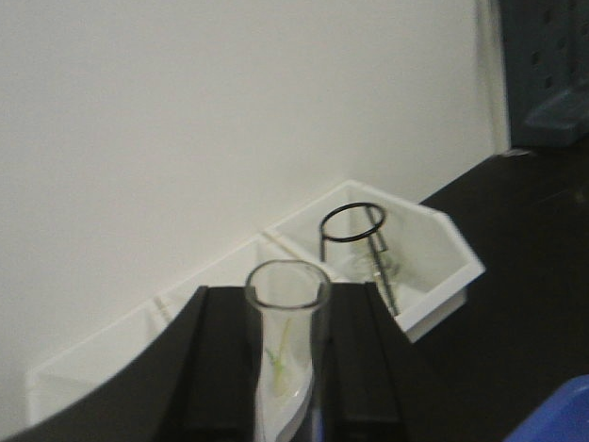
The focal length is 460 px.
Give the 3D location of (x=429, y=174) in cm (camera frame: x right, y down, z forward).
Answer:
(23.0, -7.9, 79.5)

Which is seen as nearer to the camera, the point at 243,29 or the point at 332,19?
the point at 243,29

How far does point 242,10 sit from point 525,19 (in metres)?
0.492

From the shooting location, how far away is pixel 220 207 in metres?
0.605

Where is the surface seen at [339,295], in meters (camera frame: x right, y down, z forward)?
(0.011, 0.018, 0.115)

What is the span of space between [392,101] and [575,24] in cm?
41.0

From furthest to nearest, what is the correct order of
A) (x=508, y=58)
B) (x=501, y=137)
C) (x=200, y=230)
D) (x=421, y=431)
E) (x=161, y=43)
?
1. (x=501, y=137)
2. (x=508, y=58)
3. (x=200, y=230)
4. (x=161, y=43)
5. (x=421, y=431)

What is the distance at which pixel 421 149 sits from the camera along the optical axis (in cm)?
76.7

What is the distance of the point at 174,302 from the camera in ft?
1.894

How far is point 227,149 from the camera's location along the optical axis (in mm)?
586

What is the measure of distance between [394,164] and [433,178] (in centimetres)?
9.8

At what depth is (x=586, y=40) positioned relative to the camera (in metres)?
0.858

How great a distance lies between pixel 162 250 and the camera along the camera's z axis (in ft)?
1.904

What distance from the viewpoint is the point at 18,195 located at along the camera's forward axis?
1.573ft

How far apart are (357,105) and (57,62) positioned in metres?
0.394

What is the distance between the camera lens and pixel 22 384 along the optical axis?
0.537m

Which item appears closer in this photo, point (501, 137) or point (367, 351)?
point (367, 351)

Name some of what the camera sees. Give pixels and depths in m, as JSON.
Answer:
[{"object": "test tube", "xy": [286, 366], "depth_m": 0.102}]
